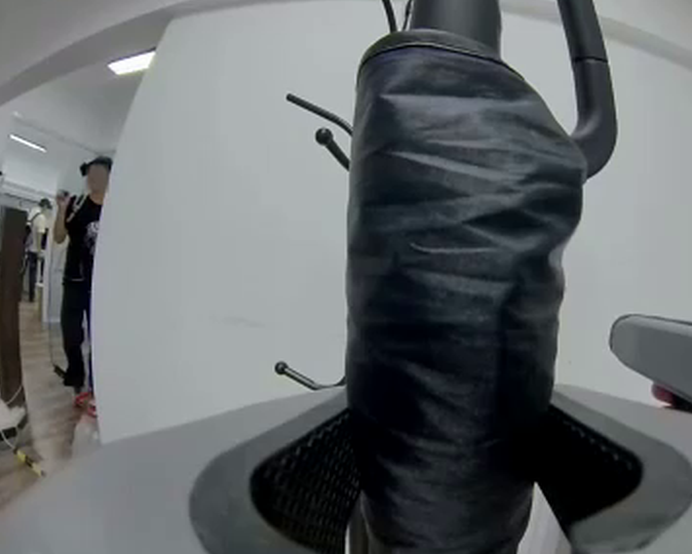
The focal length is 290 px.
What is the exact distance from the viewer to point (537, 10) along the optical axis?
0.614 meters

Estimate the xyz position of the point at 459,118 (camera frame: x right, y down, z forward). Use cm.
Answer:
(2.6, -3.9, 6.2)

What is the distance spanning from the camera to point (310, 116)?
82.3 cm

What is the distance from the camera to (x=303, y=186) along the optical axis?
0.821m

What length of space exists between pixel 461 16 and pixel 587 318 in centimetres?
83.8

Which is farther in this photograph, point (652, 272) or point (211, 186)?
point (211, 186)

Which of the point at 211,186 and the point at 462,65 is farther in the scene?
the point at 211,186

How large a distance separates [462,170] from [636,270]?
3.018 ft

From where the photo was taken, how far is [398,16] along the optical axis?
2.475 ft

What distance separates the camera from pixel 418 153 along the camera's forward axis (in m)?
0.065

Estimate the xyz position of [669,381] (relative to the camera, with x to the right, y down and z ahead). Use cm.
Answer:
(13.8, 5.6, 7.8)

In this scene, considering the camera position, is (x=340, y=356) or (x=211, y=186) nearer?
(x=340, y=356)

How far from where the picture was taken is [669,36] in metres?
0.415

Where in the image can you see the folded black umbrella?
(461, 305)

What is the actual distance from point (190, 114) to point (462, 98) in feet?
3.870

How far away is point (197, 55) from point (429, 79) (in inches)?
52.91

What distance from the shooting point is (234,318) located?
867mm

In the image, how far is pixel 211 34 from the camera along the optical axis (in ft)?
3.150
